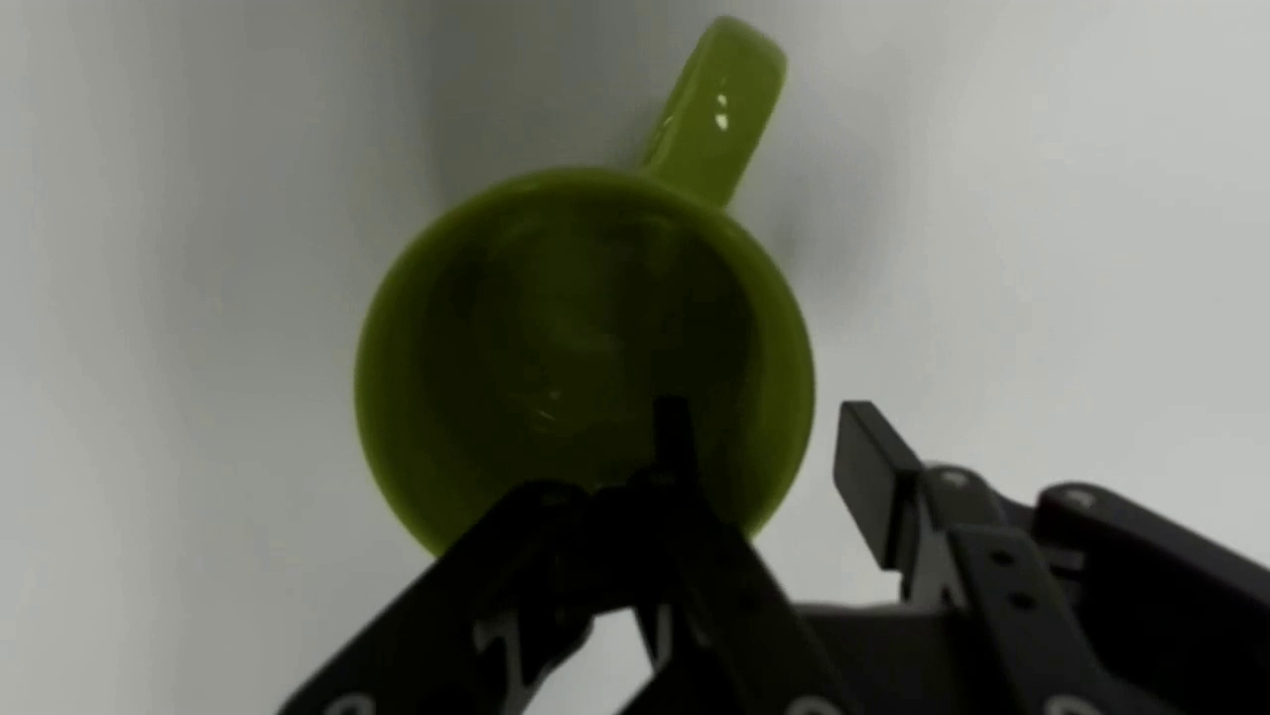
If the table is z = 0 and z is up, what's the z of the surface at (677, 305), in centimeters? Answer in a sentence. It's 1.9cm up.
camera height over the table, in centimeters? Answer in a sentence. The camera is at 21.8cm.
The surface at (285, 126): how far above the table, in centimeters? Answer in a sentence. Its height is 0.0cm.
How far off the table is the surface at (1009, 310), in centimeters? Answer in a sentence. Its height is 0.0cm.
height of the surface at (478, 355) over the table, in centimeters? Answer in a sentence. Its height is 2.9cm.
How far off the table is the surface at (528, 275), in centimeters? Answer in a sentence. It's 1.9cm up.
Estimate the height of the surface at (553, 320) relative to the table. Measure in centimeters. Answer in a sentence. It's 1.9cm up.
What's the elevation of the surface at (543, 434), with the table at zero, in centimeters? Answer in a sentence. It's 3.1cm up.
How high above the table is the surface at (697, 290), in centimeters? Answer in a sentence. Its height is 2.0cm.
